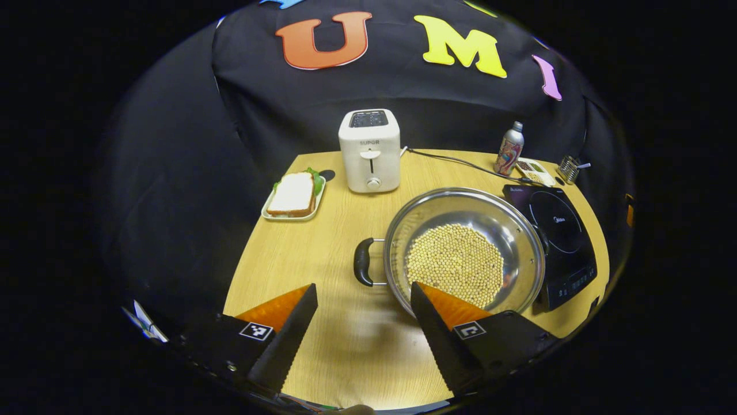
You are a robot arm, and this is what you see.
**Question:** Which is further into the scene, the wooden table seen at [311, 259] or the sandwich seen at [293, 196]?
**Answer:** The sandwich

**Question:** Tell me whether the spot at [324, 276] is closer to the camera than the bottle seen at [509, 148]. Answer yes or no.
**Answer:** Yes

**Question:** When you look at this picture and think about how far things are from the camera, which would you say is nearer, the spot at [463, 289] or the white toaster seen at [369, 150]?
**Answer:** The spot at [463, 289]

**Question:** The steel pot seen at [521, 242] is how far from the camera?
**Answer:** 0.240 m

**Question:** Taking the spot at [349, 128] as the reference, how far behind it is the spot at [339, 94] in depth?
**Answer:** 0.145 m

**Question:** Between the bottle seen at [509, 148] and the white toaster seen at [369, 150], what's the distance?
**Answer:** 0.390 m

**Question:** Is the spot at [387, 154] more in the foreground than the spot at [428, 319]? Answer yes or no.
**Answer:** No

